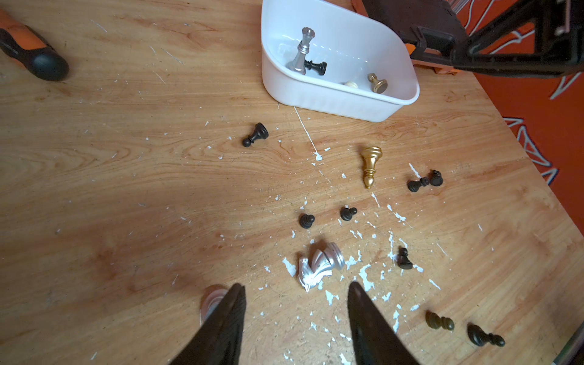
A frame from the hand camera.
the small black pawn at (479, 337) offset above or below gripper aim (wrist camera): down 191 mm
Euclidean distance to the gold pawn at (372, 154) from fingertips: 239 mm
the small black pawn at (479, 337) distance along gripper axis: 78 mm
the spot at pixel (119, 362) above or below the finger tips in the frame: below
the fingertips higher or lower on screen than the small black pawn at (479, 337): higher
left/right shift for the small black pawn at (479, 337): right 226 mm
